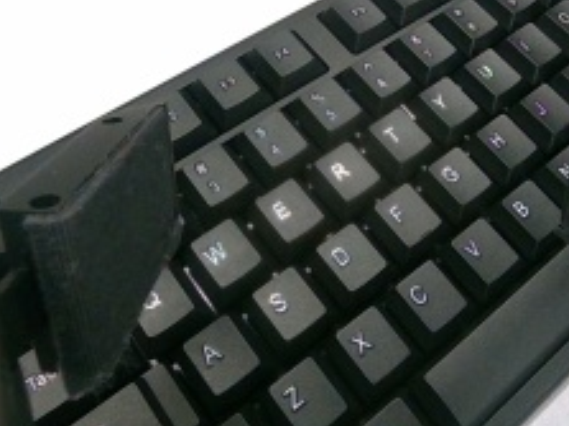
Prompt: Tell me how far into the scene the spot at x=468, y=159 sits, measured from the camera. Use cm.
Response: Maybe 14.7 cm.

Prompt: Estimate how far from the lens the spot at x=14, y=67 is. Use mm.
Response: That's 183 mm.

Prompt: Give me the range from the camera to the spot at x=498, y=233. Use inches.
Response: It's 5.6 in away.

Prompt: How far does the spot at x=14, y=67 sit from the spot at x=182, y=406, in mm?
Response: The distance is about 124 mm.

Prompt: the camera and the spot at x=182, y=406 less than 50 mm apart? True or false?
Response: False

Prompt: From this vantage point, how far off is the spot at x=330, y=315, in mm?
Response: Somewhere near 132 mm.

